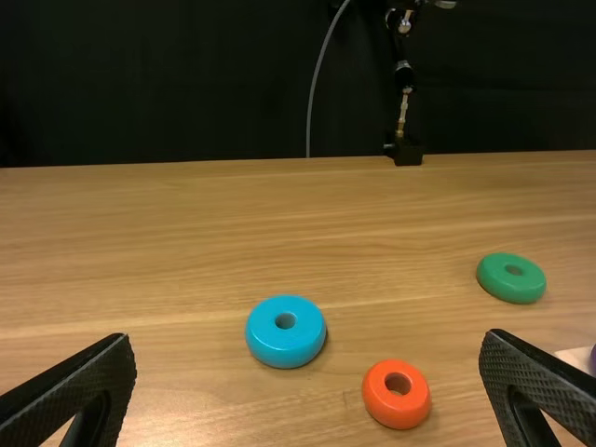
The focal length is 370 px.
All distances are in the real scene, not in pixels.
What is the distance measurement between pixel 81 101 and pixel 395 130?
0.539m

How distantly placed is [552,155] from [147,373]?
0.750 m

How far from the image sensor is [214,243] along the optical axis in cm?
39.5

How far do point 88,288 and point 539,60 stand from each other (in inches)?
33.16

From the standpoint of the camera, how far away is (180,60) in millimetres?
604

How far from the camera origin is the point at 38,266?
35.3cm

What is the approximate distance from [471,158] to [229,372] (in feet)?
1.860

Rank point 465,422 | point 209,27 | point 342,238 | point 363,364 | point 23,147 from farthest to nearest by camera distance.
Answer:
point 23,147
point 209,27
point 342,238
point 363,364
point 465,422

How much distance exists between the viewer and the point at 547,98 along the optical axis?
0.740 m

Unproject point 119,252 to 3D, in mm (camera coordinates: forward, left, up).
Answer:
(375, 188, -32)

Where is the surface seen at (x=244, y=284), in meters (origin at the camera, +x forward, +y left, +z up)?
(0.340, 0.053, -0.059)

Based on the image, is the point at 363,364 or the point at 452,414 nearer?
the point at 452,414

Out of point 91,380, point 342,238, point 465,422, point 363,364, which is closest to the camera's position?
point 91,380

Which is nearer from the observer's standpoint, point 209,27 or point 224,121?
point 209,27

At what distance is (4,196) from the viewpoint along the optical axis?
0.472m

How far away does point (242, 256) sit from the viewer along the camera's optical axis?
1.234 ft

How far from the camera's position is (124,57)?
588 millimetres

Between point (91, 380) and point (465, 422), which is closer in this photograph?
point (91, 380)

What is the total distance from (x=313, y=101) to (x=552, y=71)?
0.484 metres

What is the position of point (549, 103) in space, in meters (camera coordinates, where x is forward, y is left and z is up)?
(0.746, -0.515, 0.244)

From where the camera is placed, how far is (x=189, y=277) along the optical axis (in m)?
0.345

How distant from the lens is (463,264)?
37.5 cm

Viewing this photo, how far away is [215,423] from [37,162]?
64.4cm
